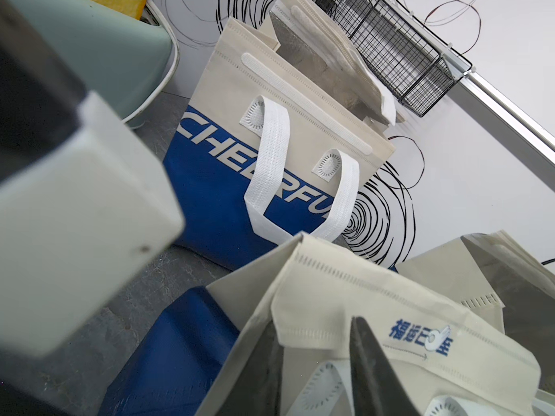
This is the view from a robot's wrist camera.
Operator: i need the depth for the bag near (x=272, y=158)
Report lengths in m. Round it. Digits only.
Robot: 0.22
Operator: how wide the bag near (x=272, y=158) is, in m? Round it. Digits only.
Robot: 0.18
